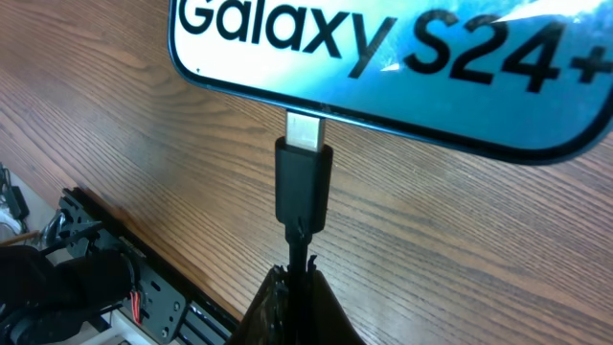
[request] How big is the depth gap between pixel (59,286) and the phone at (383,57)? Answer in inches. No need to be exact.
[reply] 9 inches
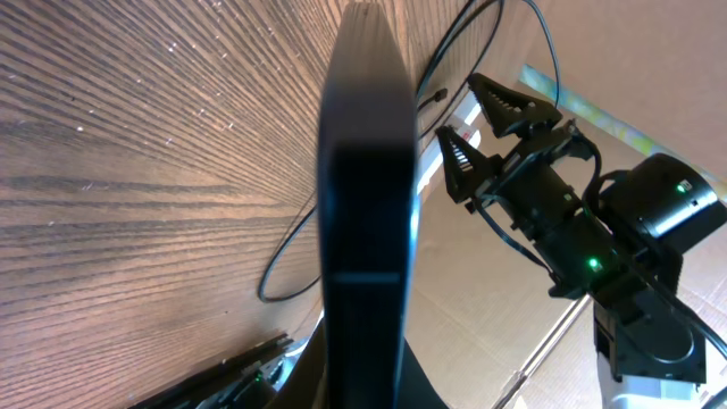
[request] How big is the depth gap between pixel (568,91) and the phone at (364,205)? Answer in inches. No need to be exact.
[reply] 33 inches
